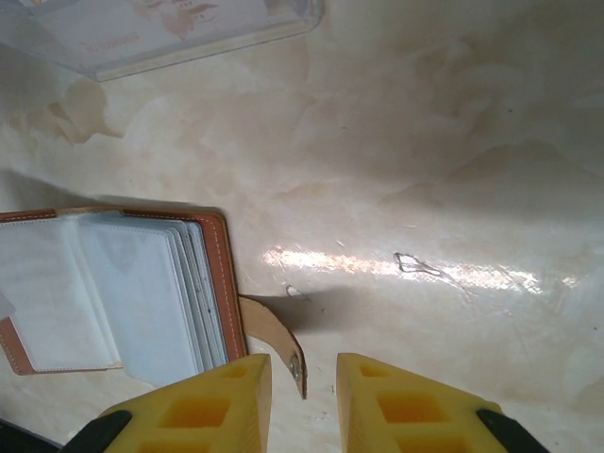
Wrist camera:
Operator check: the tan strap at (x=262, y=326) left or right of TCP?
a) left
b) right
a
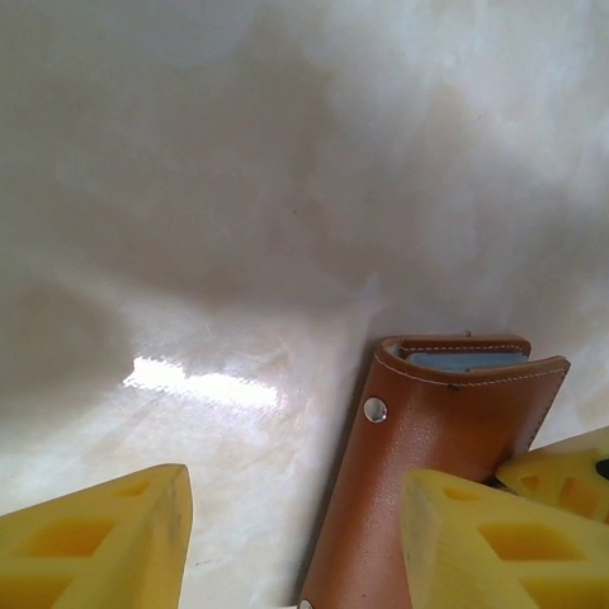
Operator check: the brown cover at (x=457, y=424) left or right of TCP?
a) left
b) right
b
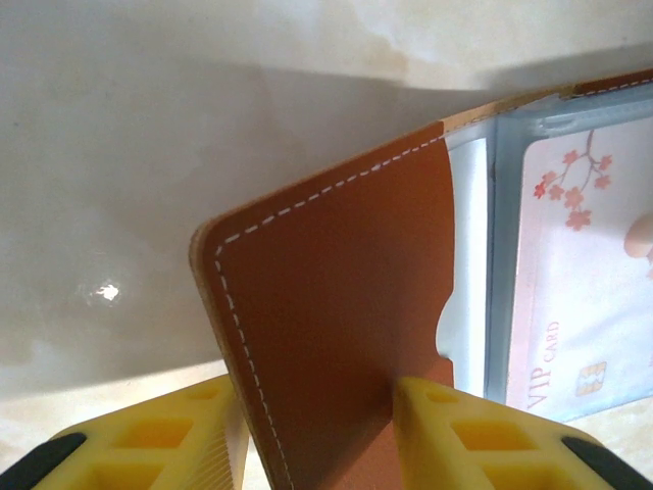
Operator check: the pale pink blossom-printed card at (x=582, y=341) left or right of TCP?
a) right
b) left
a
